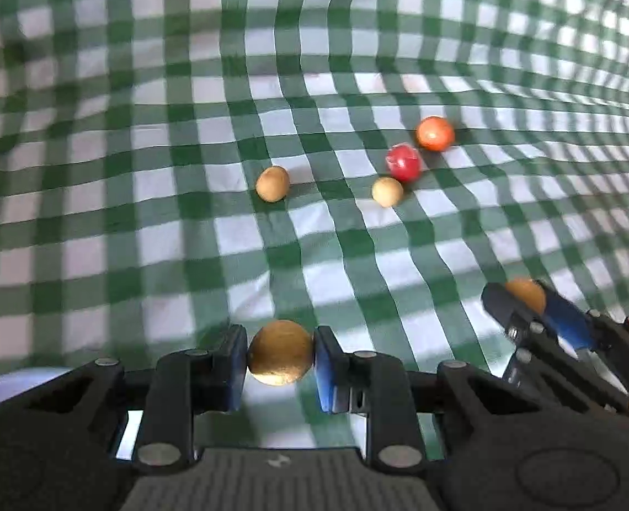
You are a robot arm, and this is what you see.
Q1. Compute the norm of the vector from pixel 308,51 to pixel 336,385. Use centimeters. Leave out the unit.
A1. 39.2

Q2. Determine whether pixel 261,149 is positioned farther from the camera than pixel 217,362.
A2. yes

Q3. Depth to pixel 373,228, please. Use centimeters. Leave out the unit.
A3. 32.5

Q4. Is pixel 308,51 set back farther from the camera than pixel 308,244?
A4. yes

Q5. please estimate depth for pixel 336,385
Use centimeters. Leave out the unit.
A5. 10.7

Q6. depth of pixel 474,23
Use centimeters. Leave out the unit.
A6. 43.6

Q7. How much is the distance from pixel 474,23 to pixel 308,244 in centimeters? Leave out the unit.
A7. 37.8

